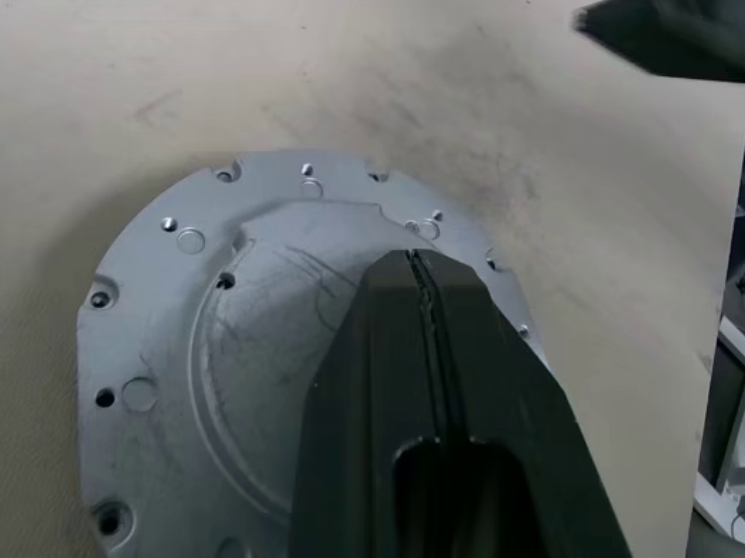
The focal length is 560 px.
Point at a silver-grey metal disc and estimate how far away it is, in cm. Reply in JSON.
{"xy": [216, 303], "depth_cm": 9.5}
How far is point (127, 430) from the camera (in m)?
0.082
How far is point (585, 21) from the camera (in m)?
0.148
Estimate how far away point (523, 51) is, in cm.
23.2
